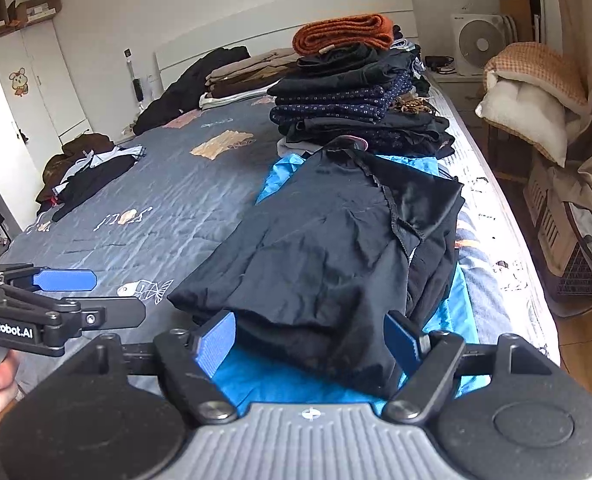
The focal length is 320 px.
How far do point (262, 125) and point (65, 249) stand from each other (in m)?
0.76

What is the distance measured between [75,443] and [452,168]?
70.3 centimetres

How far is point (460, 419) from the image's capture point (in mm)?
50

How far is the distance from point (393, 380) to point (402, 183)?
0.710 ft

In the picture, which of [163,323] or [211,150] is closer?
[163,323]

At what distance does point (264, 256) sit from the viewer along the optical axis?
299 mm

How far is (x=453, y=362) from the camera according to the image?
71 millimetres

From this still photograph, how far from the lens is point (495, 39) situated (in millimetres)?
1104

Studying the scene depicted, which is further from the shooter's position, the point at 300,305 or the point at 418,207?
the point at 418,207

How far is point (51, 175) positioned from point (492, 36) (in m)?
2.52

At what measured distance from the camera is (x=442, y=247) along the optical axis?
0.29m

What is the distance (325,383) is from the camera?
26.8cm

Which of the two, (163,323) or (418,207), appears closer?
(418,207)

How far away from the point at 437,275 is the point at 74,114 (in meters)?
3.18

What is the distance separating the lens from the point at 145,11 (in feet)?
5.54

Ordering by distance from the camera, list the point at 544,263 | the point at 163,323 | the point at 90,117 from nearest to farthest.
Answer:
1. the point at 163,323
2. the point at 544,263
3. the point at 90,117

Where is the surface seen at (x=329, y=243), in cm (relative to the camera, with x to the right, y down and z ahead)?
(2.8, 0.3, 27.5)

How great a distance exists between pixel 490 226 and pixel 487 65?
0.71 m

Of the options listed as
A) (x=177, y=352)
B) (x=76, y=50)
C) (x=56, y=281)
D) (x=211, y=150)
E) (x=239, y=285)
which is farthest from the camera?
(x=76, y=50)

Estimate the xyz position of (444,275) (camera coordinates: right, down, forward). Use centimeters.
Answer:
(14.3, 3.4, 28.8)

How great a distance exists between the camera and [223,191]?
2.308 feet

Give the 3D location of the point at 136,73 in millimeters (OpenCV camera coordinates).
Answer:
(-1249, -1288, 2042)

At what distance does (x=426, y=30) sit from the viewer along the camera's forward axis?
4.601 ft
